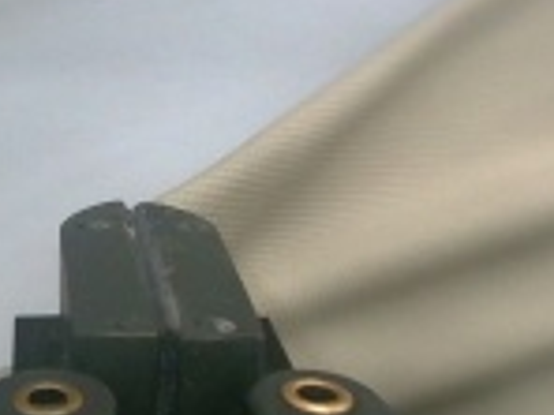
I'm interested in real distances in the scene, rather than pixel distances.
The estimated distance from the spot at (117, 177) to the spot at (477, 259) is 0.088 m.
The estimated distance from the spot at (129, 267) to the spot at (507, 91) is 0.147 m.
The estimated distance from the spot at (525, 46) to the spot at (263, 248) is 0.093 m.
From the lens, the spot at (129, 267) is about 0.102 m away.
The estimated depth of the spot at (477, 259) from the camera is 0.194 m.
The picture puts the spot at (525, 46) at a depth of 0.232 m.
